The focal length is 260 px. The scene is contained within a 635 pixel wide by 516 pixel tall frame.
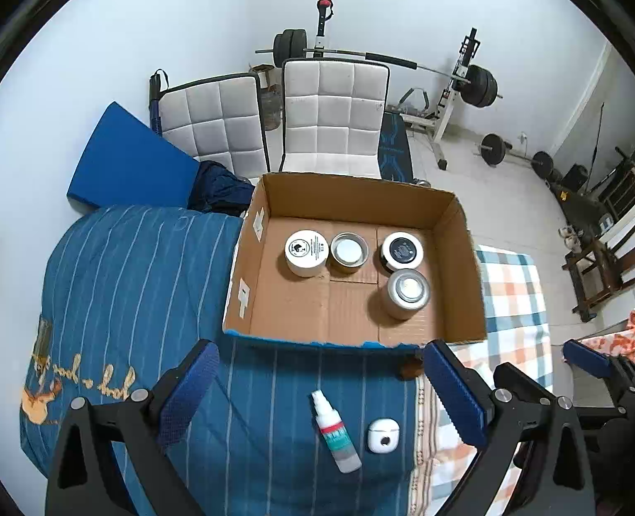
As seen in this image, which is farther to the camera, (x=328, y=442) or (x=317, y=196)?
(x=317, y=196)

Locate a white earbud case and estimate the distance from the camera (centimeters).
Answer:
[382, 435], 28.4 centimeters

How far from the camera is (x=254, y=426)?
0.297 metres

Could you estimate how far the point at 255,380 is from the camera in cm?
33.1

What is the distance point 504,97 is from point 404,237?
85.93 inches

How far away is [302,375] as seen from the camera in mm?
338

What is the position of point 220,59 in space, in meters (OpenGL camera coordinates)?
(-0.507, 1.038, -0.962)

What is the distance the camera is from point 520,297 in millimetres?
403

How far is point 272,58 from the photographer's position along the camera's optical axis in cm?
137.1

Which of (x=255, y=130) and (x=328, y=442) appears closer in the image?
(x=328, y=442)

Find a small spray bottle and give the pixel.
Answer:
(336, 433)

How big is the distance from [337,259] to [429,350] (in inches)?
12.04

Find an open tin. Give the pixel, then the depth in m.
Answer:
(349,252), 0.409 m

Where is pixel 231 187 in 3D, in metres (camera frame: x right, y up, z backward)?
(-0.294, 0.244, -0.818)

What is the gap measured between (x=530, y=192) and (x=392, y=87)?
151.9 centimetres

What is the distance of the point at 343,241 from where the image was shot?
41.6cm

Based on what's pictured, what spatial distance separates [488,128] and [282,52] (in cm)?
186.6

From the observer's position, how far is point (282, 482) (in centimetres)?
25.6

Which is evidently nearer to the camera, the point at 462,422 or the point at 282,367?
the point at 462,422

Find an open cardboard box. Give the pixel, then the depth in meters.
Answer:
(471,276), 0.321 meters

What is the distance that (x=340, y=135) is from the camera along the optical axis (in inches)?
36.89
